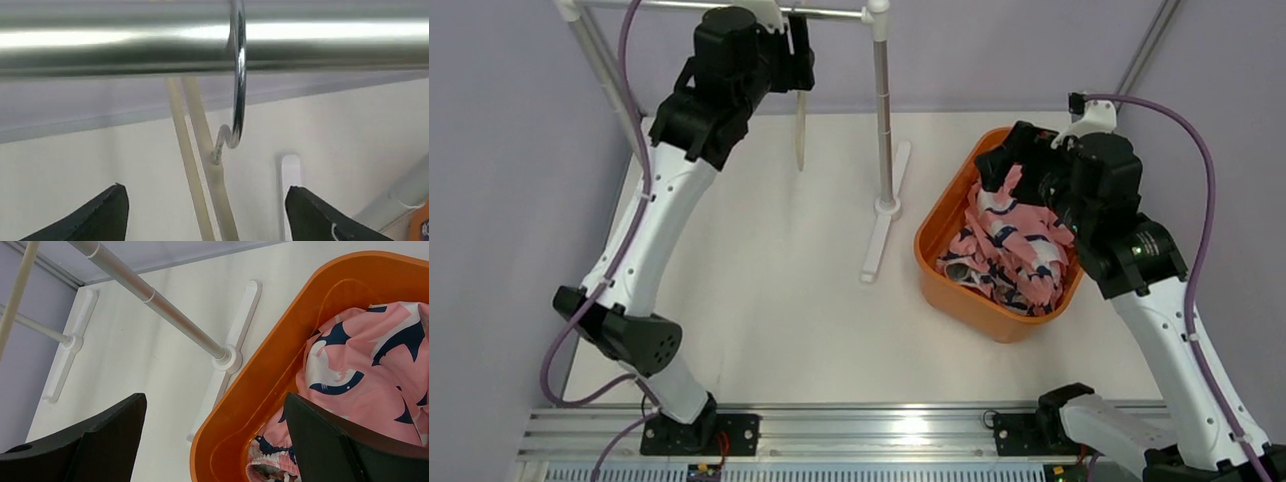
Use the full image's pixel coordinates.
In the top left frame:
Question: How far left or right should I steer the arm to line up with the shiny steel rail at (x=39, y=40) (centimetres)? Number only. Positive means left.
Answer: 4.0

